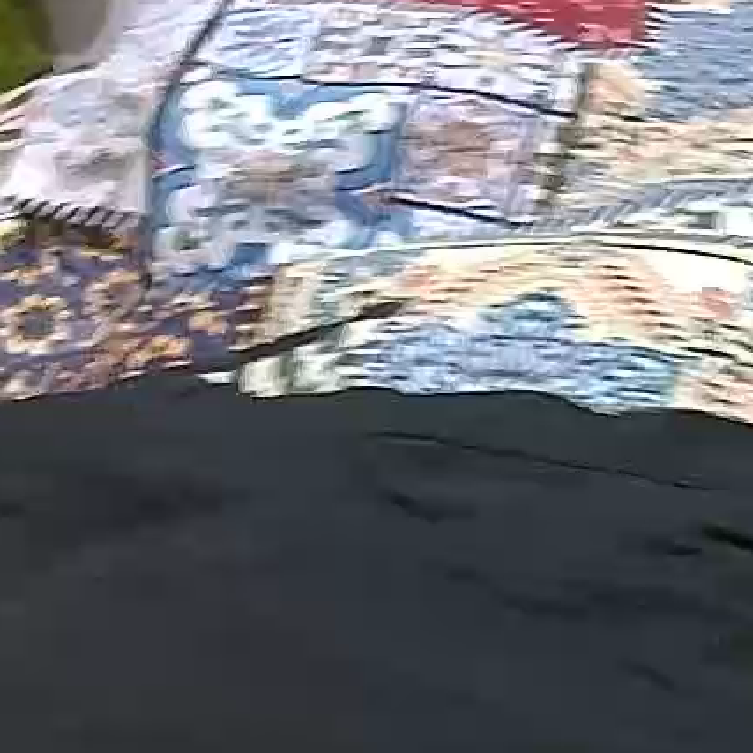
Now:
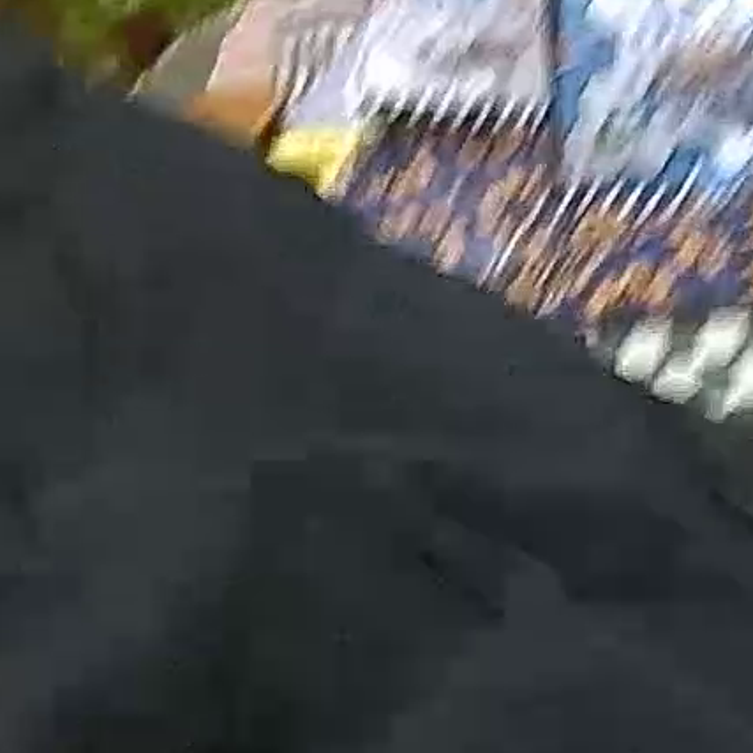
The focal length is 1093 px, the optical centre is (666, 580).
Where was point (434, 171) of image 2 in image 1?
[57, 263]
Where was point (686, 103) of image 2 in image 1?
[251, 205]
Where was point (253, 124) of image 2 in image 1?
out of view
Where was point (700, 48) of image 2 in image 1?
[265, 161]
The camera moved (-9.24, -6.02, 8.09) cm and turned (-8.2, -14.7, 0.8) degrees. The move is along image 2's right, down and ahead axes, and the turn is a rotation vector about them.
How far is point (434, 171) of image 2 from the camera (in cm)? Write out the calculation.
Match in image 1: (57, 263)
Lens distortion: too large to triangulate
Estimated depth ≈ 47.9 cm
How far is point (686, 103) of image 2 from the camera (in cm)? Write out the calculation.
Match in image 1: (251, 205)
Lens distortion: too large to triangulate
Estimated depth ≈ 43.6 cm
